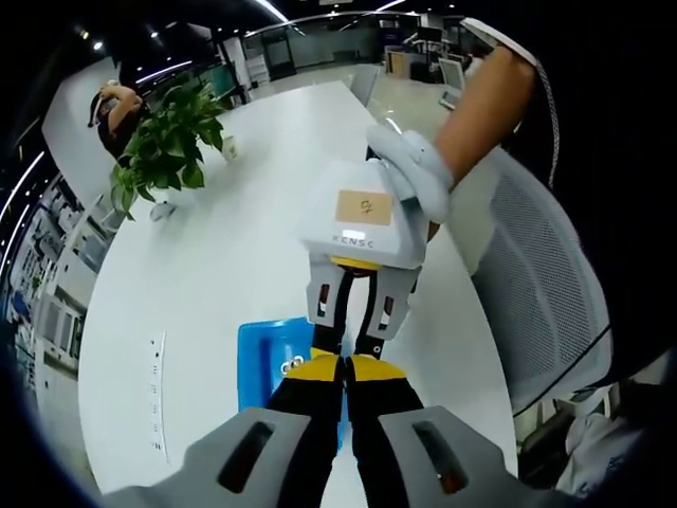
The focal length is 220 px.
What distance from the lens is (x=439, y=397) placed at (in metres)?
0.225

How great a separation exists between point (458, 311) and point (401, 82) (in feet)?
17.036

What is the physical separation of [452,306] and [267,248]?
1.100ft

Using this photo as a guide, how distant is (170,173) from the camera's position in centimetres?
39.0

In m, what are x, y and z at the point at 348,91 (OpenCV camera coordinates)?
(0.031, -0.905, 0.998)

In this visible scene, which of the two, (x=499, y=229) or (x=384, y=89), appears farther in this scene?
(x=384, y=89)

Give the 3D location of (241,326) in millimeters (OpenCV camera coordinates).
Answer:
(-134, 95, 264)

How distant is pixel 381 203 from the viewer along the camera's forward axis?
104 millimetres

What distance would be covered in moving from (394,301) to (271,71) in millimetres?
7016

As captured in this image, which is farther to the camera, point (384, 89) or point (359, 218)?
point (384, 89)

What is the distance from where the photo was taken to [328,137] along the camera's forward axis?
25.31 inches

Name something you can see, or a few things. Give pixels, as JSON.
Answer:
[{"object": "small pale ring", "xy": [288, 367]}]

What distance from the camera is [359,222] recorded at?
0.104 meters

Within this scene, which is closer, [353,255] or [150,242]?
[353,255]

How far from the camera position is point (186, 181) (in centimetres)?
43.3

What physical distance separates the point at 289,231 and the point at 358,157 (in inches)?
11.12

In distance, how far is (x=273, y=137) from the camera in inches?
28.37

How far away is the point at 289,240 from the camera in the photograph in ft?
1.341
